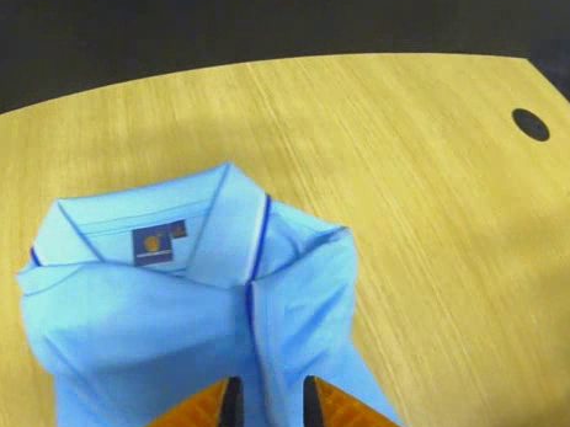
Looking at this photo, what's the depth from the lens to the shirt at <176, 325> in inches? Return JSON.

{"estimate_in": 9.1}

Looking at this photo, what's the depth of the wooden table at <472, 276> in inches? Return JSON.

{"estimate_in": 11.0}

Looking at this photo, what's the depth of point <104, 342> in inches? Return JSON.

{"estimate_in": 8.6}

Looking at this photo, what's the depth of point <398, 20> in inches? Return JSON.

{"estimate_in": 13.7}

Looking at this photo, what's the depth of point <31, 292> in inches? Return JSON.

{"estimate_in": 9.0}

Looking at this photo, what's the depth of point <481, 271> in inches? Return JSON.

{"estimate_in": 11.1}

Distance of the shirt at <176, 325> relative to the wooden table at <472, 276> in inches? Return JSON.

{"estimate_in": 8.7}

